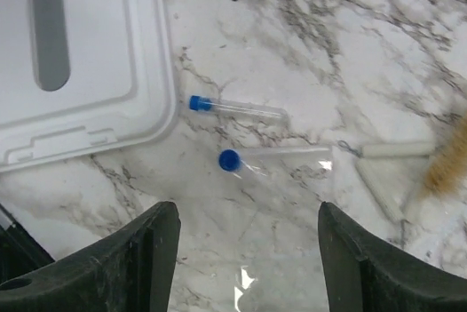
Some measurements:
Which would survive longer if the image were gradually cropped from the left: the blue cap near (201, 104) or the white lid? Answer in JSON.

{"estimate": "the blue cap"}

If the camera were centred on the white lid and should pan to centre the blue cap near (201, 104), which pan direction would be an error, right or left? Answer in JSON.

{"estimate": "left"}

Would the white lid have a smaller row number than the blue cap near (201, 104) in an image array where row 0 is the top? Answer in JSON.

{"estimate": "yes"}

